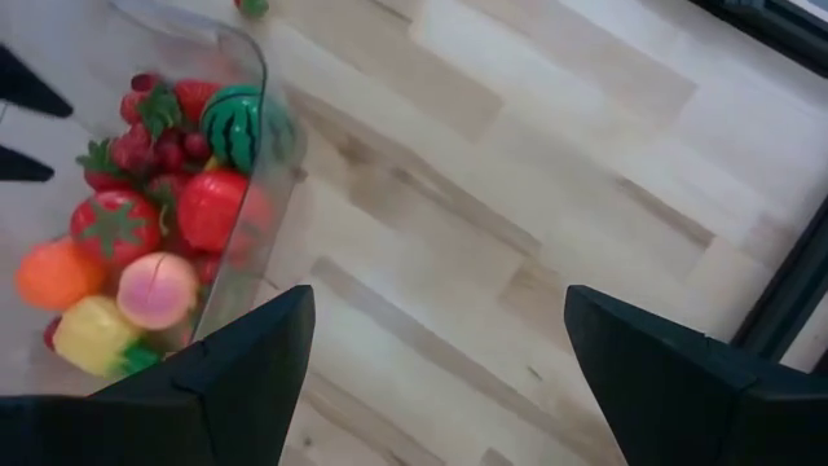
Q1. To get closer to the red fruit near column 194, row 91, which way should the gripper slide sideways in the camera's view, right or left?
A) right
B) left
A1. B

Q2. Hand placement for shoving the red fruit near column 194, row 91 toward the gripper: right or left side of it, from the camera's view?
A) right
B) left
A2. B

